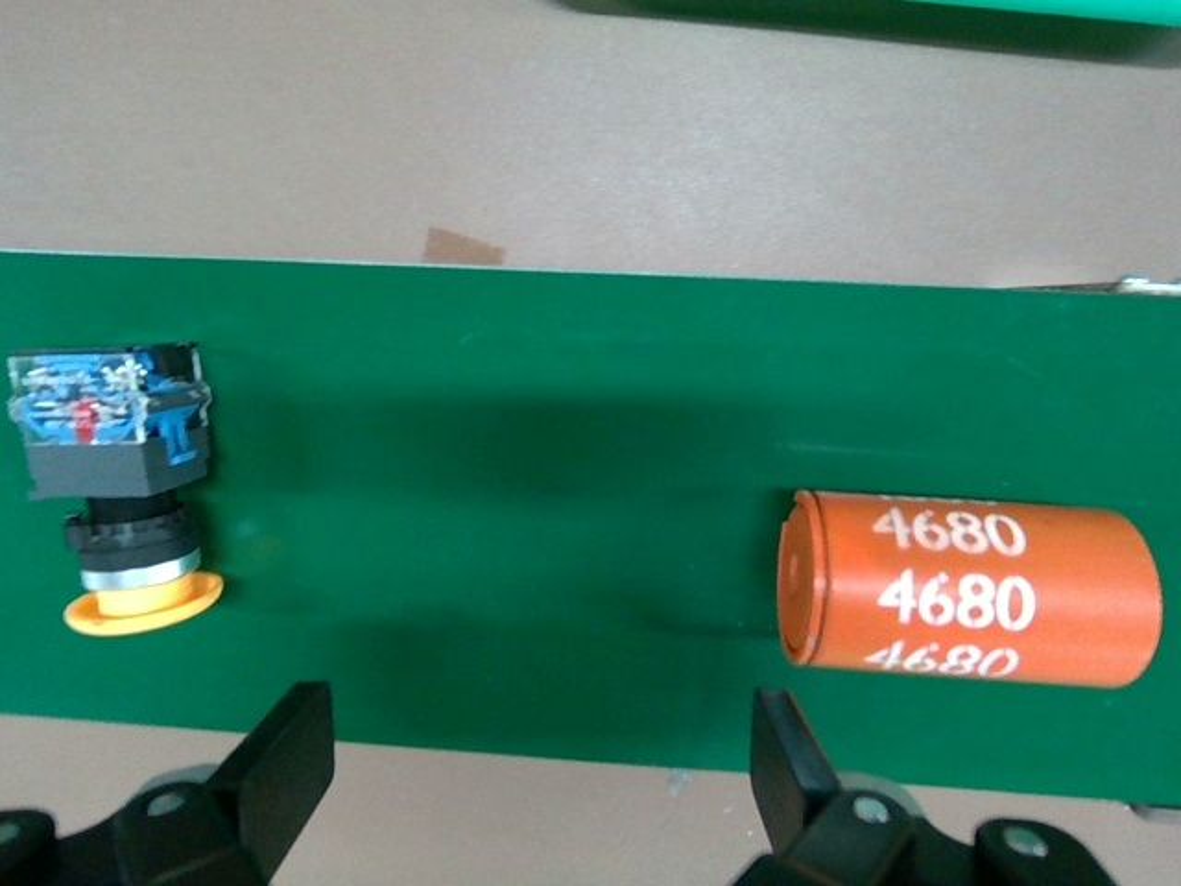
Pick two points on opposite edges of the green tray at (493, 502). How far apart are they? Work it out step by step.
Physical size: about 14.3 cm
Opposite edges: (580, 758), (601, 275)
Size in the image = sqrt((601 - 580)^2 + (758 - 275)^2) = 483 px
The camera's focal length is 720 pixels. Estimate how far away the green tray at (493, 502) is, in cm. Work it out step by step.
Distance from the camera = focal length * physical size / size in the image = 720 * 14.3 / 483 = 21.3 cm
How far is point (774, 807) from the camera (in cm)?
12.9
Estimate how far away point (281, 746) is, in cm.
12.5
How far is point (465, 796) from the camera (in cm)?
30.8
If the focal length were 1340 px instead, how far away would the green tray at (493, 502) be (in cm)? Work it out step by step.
Distance from the camera = focal length * physical size / size in the image = 1340 * 14.3 / 483 = 39.7 cm
